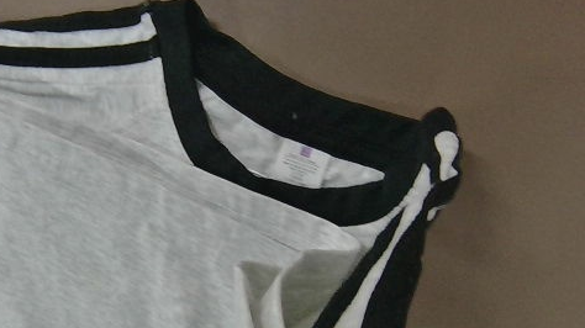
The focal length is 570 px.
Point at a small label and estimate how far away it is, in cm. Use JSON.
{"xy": [300, 164], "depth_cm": 29.8}
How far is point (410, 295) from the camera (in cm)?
21.5
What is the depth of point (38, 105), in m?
0.335
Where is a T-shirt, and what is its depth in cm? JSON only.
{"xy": [122, 273], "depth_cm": 32.6}
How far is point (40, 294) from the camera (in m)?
0.343
